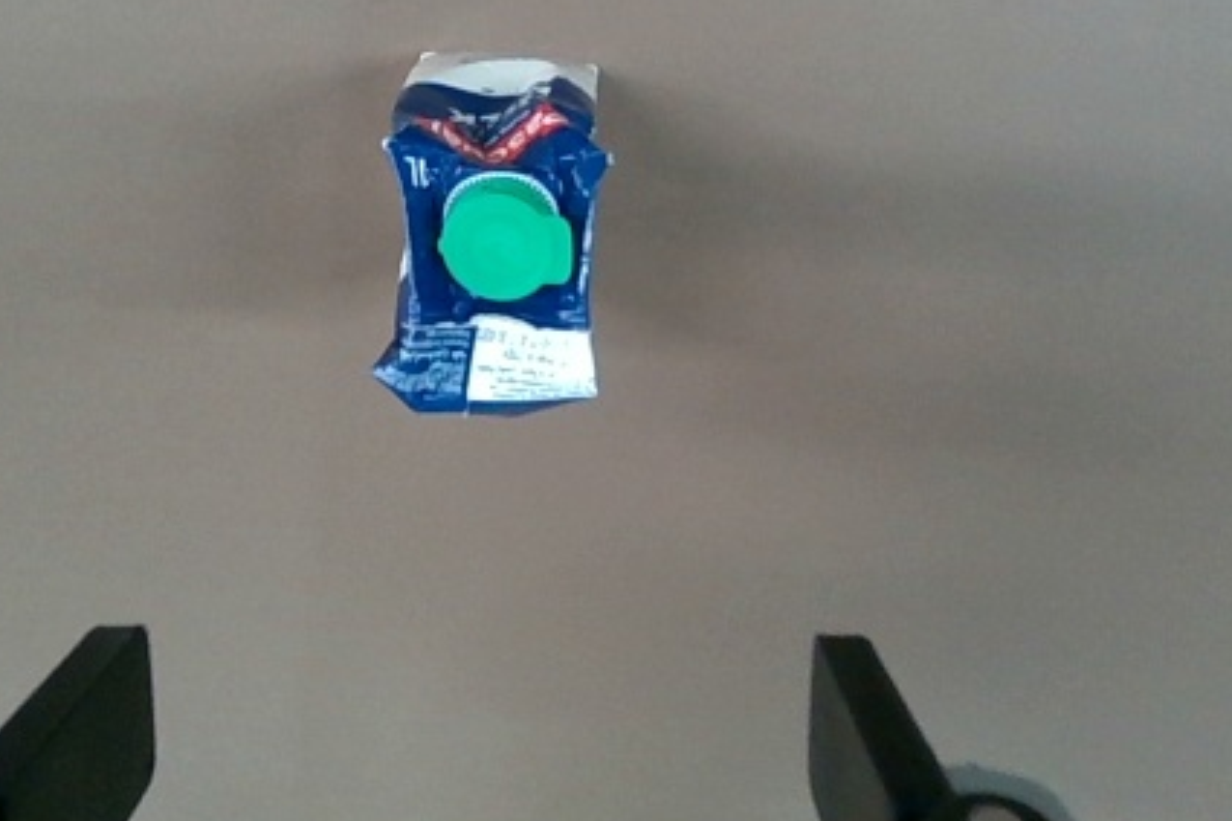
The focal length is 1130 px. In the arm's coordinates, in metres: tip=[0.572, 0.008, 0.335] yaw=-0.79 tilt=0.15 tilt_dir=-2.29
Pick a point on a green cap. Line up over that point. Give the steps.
Green cap: pixel (505, 242)
Going straight down, the gripper lands at: (515, 337)
Gap right in the picture ≈ -0.002 m
Gap up in the picture ≈ 0.028 m
Picture right, in the arm's axes = (cos(yaw), sin(yaw)) = (cos(-0.79), sin(-0.79)) = (0.704, -0.710)
Picture up, in the arm's axes = (-sin(yaw), cos(yaw)) = (0.710, 0.704)
Move = gap right · picture right + gap up · picture up = -0.002 · (0.704, -0.710) + 0.028 · (0.710, 0.704) = (0.018, 0.021) m
New position = tip + move = (0.572, 0.008) + (0.018, 0.021) = (0.590, 0.029) m
Length of the move = √(0.018² + 0.021²) = 0.028 m
Lined up already (within 0.02 m)? 0.028 ≥ 0.02, so no
